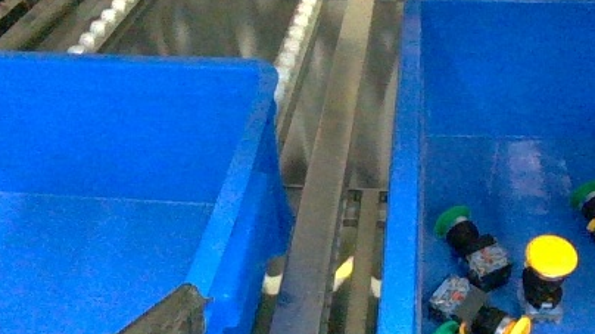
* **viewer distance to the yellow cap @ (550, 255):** 19 inches
